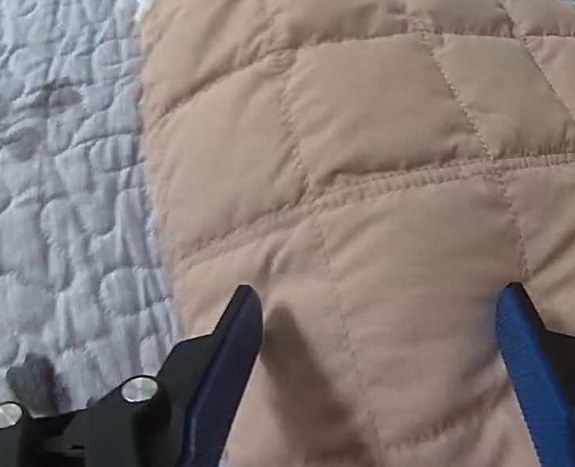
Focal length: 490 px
Input: For this photo, is the point at (418, 267) or the point at (539, 11) closer to the camera?
Output: The point at (418, 267).
Input: Need depth of the point at (257, 329) from the camera.
Output: 120 millimetres.
Input: Let me check the distance from the point at (257, 329) to the point at (300, 52).
Output: 85 millimetres.
Input: Camera-to-point at (471, 42) range?
Output: 149 millimetres.
